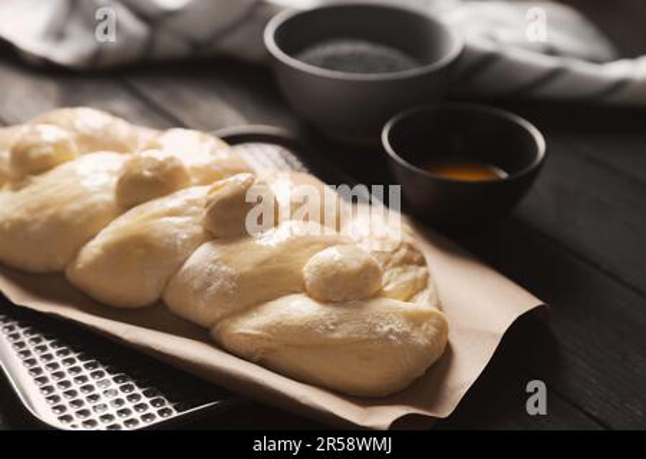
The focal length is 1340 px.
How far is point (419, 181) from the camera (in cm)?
77.5
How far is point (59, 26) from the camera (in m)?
0.948
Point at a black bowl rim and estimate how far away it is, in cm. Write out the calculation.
Position in the image: (467, 109)
Edge pixels: (382, 132), (546, 145)
Span in pixels = √((546 − 382)² + (145 − 132)²) = 165 px
Actual span ≈ 10.0 cm
Distance = focal length × actual span ÷ span in pixels = 1340 × 10.0 ÷ 165 = 81.2 cm
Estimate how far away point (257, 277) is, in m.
0.684
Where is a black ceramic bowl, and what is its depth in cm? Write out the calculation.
Position in the image: (462, 144)
Edge pixels: (388, 155), (541, 164)
Span in pixels = √((541 − 388)² + (164 − 155)²) = 153 px
Actual span ≈ 9.4 cm
Distance = focal length × actual span ÷ span in pixels = 1340 × 9.4 ÷ 153 = 82.3 cm
